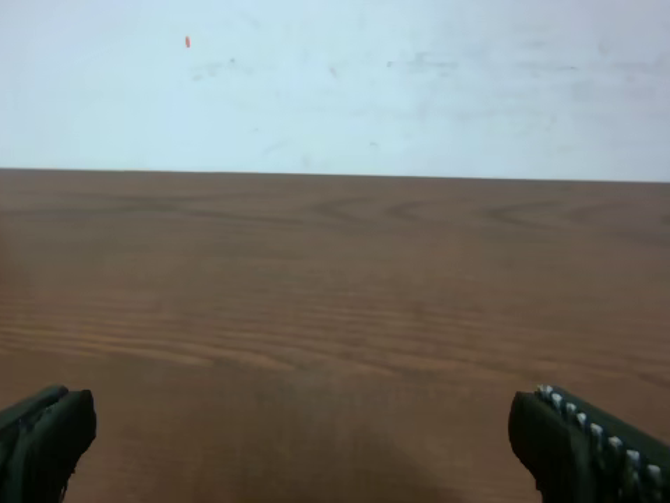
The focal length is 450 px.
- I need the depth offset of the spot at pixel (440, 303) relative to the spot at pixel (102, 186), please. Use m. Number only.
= -0.188
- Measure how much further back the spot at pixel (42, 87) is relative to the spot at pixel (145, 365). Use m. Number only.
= 0.246
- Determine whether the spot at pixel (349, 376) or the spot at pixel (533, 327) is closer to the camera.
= spot at pixel (349, 376)
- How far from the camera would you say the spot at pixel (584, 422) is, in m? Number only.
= 0.081
